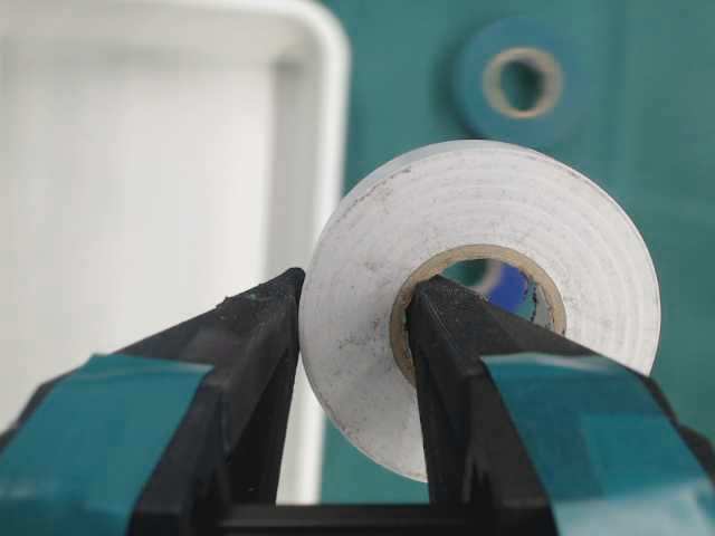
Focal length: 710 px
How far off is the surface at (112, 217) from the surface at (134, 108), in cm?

The distance is about 6.4 centimetres.

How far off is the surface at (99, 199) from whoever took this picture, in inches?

Around 16.1 inches.

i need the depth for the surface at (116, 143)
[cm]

It's 40.8 centimetres away.

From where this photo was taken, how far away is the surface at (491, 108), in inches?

It's about 15.4 inches away.

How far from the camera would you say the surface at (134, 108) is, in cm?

I'd estimate 40.6 centimetres.

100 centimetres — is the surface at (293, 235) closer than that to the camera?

Yes.

